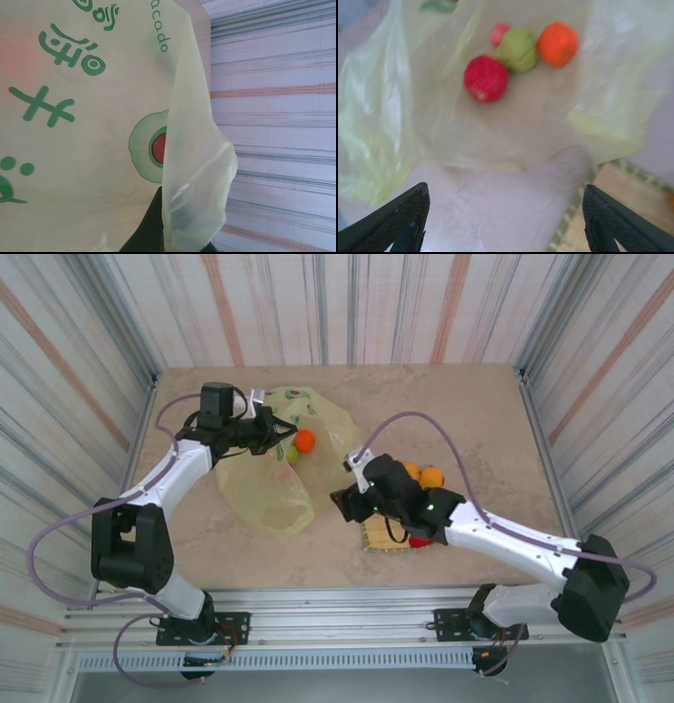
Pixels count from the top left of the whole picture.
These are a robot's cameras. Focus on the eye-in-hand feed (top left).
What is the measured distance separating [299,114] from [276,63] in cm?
18.7

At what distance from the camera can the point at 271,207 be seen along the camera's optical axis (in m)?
0.72

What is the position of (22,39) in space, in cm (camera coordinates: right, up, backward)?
(-21.6, 12.8, -30.5)

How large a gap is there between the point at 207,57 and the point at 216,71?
0.306 feet

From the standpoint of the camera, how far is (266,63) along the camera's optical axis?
70.3 cm

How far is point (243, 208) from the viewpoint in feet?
2.51

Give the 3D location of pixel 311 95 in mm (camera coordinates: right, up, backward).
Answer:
(463, 93, -643)

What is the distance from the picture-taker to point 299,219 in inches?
26.66

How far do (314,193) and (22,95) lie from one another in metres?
0.82

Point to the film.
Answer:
(194, 172)

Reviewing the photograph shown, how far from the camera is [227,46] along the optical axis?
76.3cm

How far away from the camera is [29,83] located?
318 mm

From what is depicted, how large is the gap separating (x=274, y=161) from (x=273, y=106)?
7.43 inches

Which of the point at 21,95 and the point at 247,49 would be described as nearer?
the point at 21,95

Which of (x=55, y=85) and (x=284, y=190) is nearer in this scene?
(x=55, y=85)

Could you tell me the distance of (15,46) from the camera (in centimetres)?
29.8

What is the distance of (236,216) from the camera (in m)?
0.78
